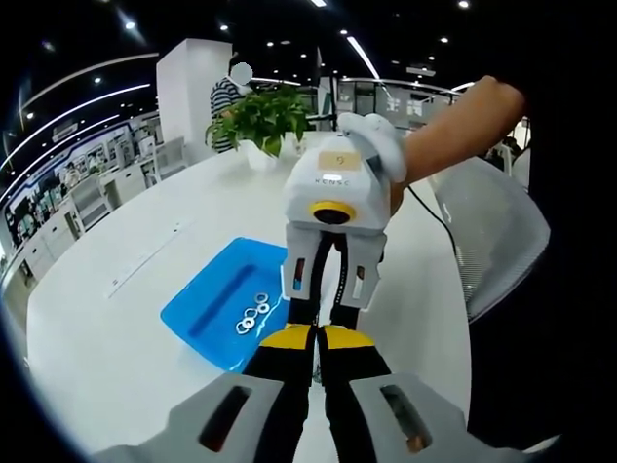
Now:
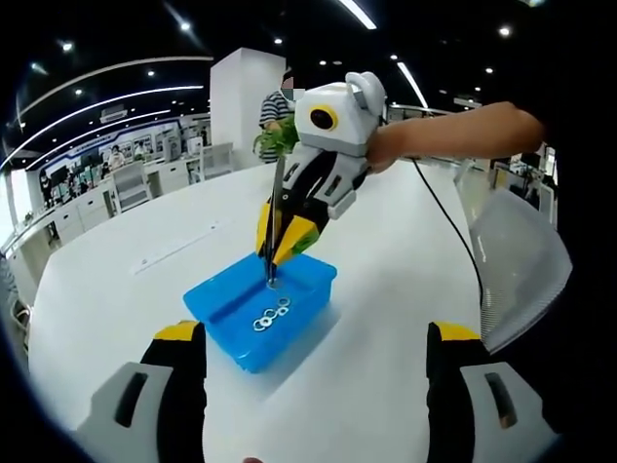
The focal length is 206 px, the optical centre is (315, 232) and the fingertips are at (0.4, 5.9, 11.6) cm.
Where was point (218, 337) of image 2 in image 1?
[203, 350]
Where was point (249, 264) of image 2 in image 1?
[219, 264]
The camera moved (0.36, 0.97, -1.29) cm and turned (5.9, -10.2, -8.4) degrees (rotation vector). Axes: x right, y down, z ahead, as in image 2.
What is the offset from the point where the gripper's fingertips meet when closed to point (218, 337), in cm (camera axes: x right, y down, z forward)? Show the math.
Same point in image 1: (203, 350)
Lens distortion: too large to triangulate
Estimated depth: about 16.3 cm
Right of the camera: about -9.2 cm
Down from the camera: about 10.1 cm
Offset = (right, down, depth) - fingertips = (-9.2, 10.1, 16.3) - (0.4, 5.9, 11.6) = (-9.6, 4.2, 4.7) cm
Would closing now pinch that exact spot? no
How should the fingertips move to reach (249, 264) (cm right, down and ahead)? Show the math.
Same point in image 1: (219, 264)
Lens distortion: small
Corrected for the turn = (219, 264) rotated by (-5.9, 10.2, 8.4) degrees = (254, 272)
Shift in y = 272 - 264 = 8 px, too small to triangulate
Estimated depth: about 28.7 cm
Right of the camera: about -9.6 cm
Down from the camera: about 4.7 cm
Offset = (right, down, depth) - fingertips = (-9.6, 4.7, 28.7) - (0.4, 5.9, 11.6) = (-10.0, -1.2, 17.1) cm
Would closing now pinch that exact spot? no
